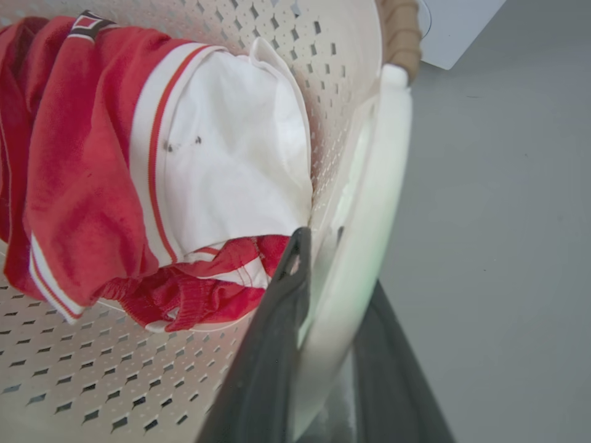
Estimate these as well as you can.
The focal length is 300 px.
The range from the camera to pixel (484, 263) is 323 millimetres.
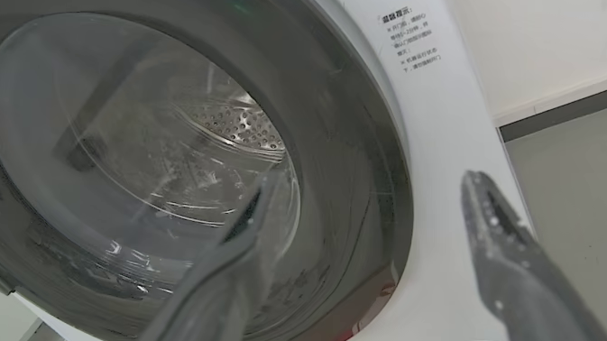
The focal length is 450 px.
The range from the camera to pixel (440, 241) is 425 millimetres.
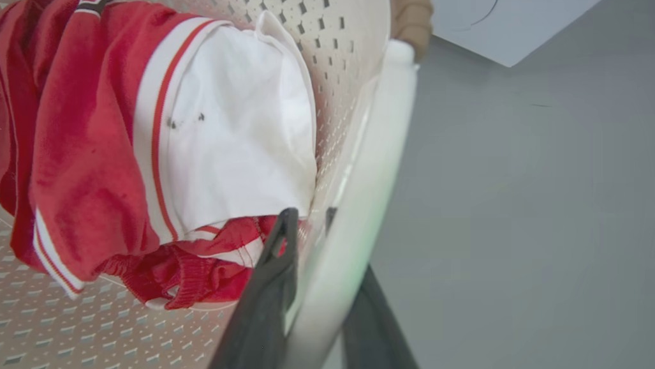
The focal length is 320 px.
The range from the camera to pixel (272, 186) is 191 millimetres.
